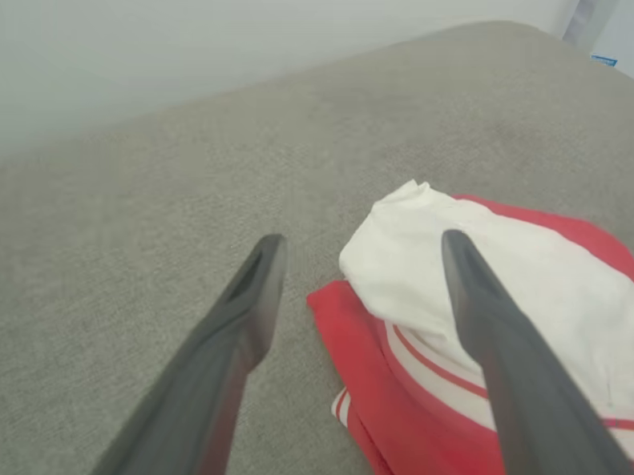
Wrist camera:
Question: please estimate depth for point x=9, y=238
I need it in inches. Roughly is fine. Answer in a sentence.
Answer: It's roughly 11 in from the lens.

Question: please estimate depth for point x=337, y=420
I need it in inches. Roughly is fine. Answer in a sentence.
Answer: It's roughly 8 in from the lens.

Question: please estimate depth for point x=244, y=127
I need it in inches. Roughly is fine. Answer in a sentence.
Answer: It's roughly 14 in from the lens.

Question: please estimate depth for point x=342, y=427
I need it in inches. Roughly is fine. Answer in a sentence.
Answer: It's roughly 8 in from the lens.

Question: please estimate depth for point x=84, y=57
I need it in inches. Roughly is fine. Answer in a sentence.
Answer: It's roughly 18 in from the lens.

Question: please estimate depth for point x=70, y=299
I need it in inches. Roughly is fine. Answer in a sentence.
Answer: It's roughly 10 in from the lens.

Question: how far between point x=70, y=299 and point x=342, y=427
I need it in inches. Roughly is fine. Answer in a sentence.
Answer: That's roughly 7 in.

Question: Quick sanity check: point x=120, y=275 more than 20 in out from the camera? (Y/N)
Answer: N

